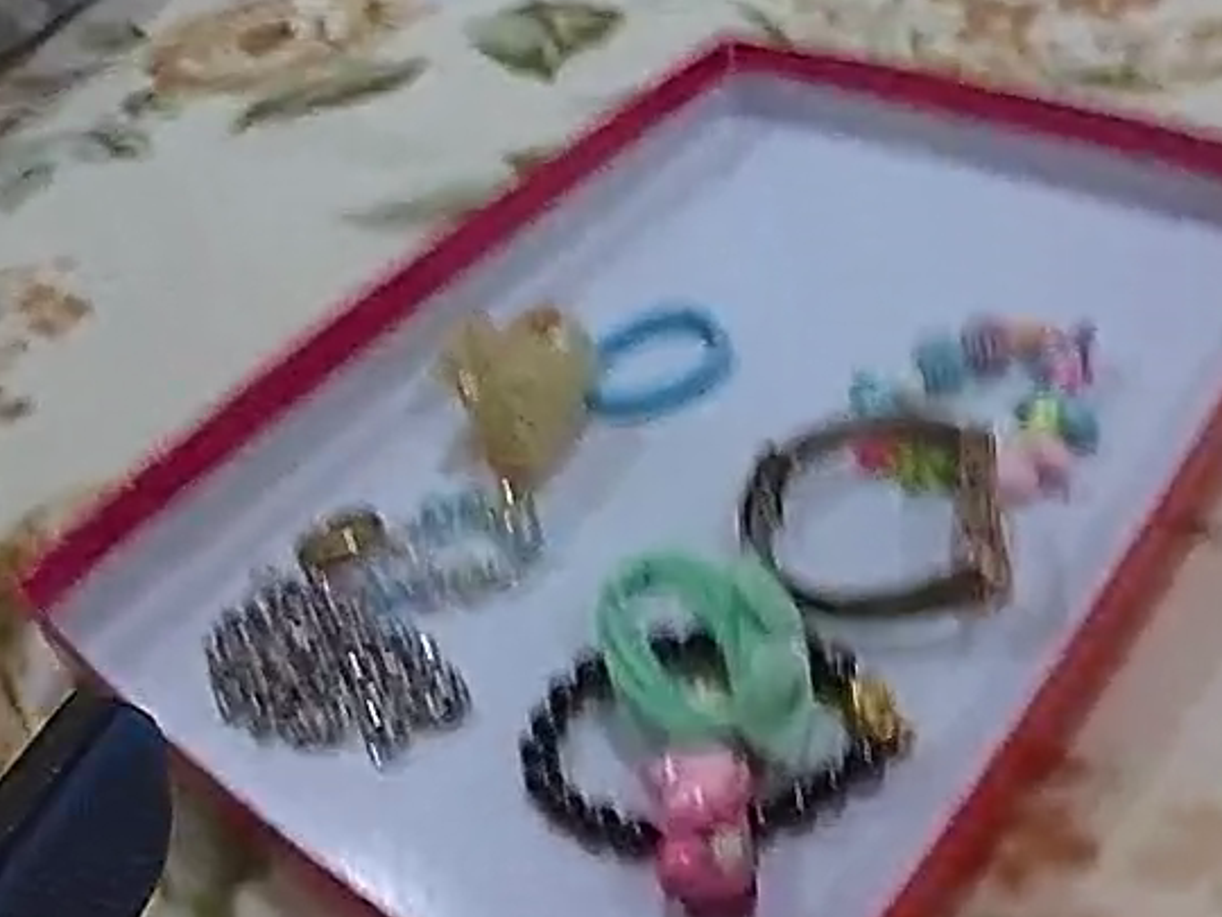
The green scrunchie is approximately 1.6 inches in width.
